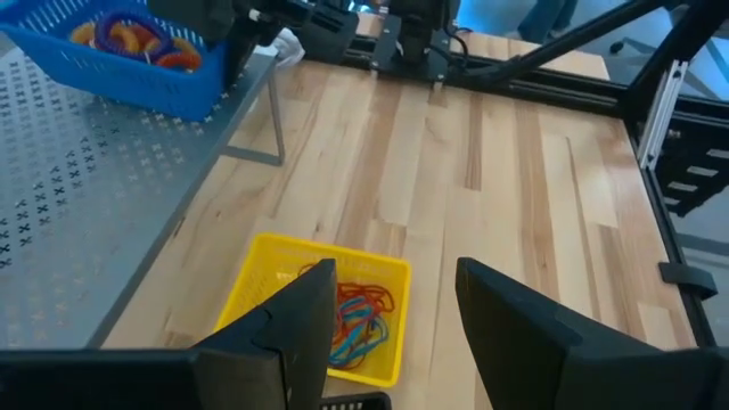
The forward distance from the fingertips along the tool axis to the blue basket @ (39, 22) is 20.5 cm.
You point straight at the blue basket after moving 25.4 cm to the left and 9.3 cm up.
